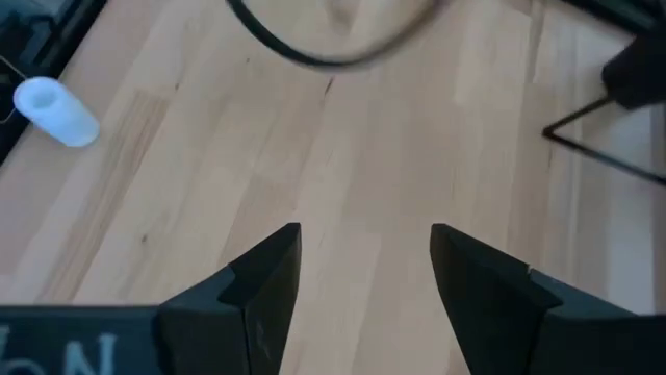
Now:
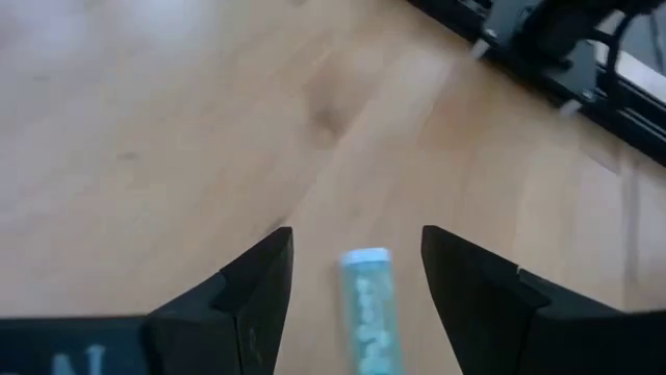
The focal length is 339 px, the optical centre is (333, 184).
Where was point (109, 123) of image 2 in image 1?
[228, 47]
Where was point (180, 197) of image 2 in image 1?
[280, 79]
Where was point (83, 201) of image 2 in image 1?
[238, 90]
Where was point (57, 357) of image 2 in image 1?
on the gripper
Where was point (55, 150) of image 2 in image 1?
[212, 67]
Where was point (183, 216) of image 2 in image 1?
[286, 88]
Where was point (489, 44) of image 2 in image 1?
out of view
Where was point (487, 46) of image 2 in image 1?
out of view
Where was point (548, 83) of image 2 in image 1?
out of view
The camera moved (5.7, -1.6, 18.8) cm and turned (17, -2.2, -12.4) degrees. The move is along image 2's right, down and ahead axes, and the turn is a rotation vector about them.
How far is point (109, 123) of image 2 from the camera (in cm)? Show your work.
Same point in image 1: (228, 47)
Lens distortion: small
Without the rotation = (228, 47) rotated by (-17, 2.2, 12.4) degrees = (268, 138)
Parallax in x = 268 - 109 = 159 px
Pixels from centre = 268 - 333 = -65 px
Depth = (focal length * move right - pixels from centre * move ahead) / parallax = (339 * 5.7 - (-65) * 18.8) / 159 = (1932.3 - (-1222)) / 159 = 3154.3 / 159 = 19.8 cm
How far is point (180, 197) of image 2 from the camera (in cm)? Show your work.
Same point in image 1: (280, 79)
Lens distortion: small
Without the rotation = (280, 79) rotated by (-17, 2.2, 12.4) degrees = (307, 175)
Parallax in x = 307 - 180 = 127 px
Pixels from centre = 307 - 333 = -26 px
Depth = (focal length * move right - pixels from centre * move ahead) / parallax = (339 * 5.7 - (-26) * 18.8) / 127 = (1932.3 - (-488.8)) / 127 = 2421.1 / 127 = 19.1 cm
